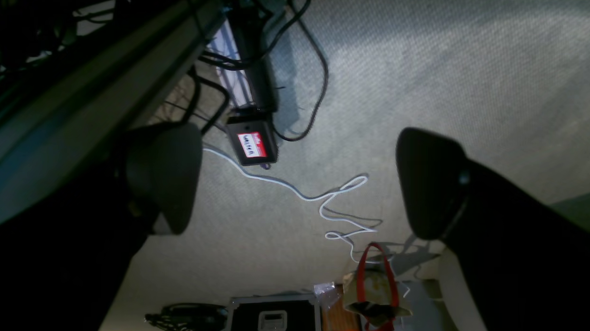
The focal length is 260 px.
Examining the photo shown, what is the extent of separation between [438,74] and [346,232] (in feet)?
1.159

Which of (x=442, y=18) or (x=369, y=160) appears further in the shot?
(x=369, y=160)

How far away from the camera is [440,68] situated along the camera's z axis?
0.343 m

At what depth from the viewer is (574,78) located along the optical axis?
0.352 meters

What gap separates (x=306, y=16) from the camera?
0.304m

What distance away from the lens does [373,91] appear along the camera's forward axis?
36.2 cm

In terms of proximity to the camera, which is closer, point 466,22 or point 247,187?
point 466,22

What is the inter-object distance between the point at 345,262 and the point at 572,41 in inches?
21.85

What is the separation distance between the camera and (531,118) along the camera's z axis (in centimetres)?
39.2

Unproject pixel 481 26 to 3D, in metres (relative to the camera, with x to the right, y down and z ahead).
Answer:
(0.226, -0.168, 0.311)

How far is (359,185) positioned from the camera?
1.561ft

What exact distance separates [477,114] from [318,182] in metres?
0.268

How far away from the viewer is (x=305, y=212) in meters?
0.515

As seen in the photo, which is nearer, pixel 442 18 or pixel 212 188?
pixel 442 18

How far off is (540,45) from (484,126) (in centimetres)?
12.1

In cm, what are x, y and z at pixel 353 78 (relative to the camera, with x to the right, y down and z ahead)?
(7.9, -11.8, 35.0)

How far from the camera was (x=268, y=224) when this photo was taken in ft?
1.754

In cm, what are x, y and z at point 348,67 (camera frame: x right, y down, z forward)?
(7.1, -12.9, 34.1)

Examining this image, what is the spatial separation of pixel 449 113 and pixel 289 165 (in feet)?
0.846

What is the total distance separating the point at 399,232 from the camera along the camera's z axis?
1.864ft

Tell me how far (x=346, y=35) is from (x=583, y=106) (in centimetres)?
38.0
